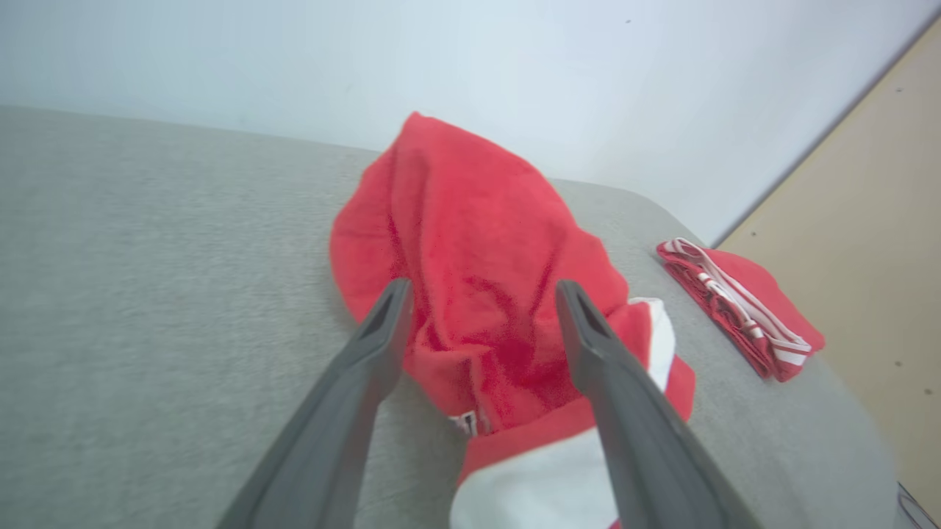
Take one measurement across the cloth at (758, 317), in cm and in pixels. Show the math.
True span ≈ 14.1 cm
Endpoints: (693, 243), (801, 366)
Apparent span = sqrt((801 - 693)^2 + (366 - 243)^2) = 164 px
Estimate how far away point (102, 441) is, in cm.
11.4
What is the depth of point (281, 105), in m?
0.437
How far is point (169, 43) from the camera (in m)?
0.352
